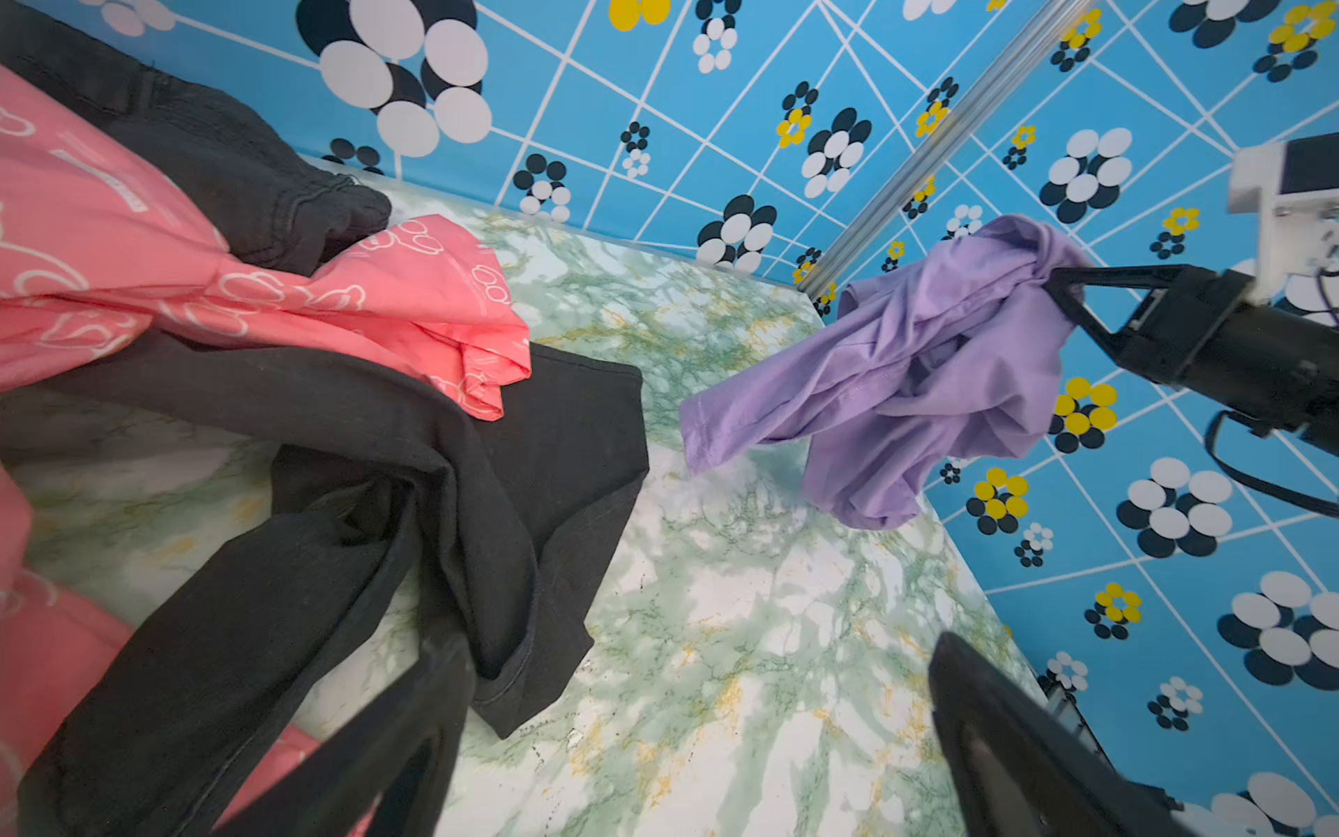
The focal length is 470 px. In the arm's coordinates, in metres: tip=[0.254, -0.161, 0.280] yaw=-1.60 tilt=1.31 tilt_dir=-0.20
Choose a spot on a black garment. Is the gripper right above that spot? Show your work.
Black garment: at (286, 210)
Spot straight below the gripper: (419, 814)
Offset right in the image ≈ -0.190 m
Offset up in the image ≈ 0.238 m
Image right, in the arm's axes = (cos(yaw), sin(yaw)) = (cos(-1.60), sin(-1.60)) = (-0.029, -1.000)
Image up, in the arm's axes = (-sin(yaw), cos(yaw)) = (1.000, -0.029)
Move = offset right * image right + offset up * image up = -0.190 * (-0.029, -1.000) + 0.238 * (1.000, -0.029) = (0.244, 0.183) m
Target = tip + move = (0.254, -0.161) + (0.244, 0.183) = (0.498, 0.022) m
Distance to move = sqrt(0.244^2 + 0.183^2) = 0.305 m
Lined up (within 0.02 m)? 0.305 >= 0.02, so no
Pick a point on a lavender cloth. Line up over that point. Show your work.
Lavender cloth: at (927, 379)
Spot straight below the gripper: (419, 814)
Offset right in the image ≈ 0.226 m
Offset up in the image ≈ 0.226 m
Image right, in the arm's axes = (cos(yaw), sin(yaw)) = (cos(-1.60), sin(-1.60)) = (-0.029, -1.000)
Image up, in the arm's axes = (-sin(yaw), cos(yaw)) = (1.000, -0.029)
Move = offset right * image right + offset up * image up = 0.226 * (-0.029, -1.000) + 0.226 * (1.000, -0.029) = (0.219, -0.233) m
Target = tip + move = (0.254, -0.161) + (0.219, -0.233) = (0.473, -0.394) m
Distance to move = sqrt(0.219^2 + (-0.233)^2) = 0.320 m
Lined up before the move (within 0.02 m)? 0.320 >= 0.02, so no
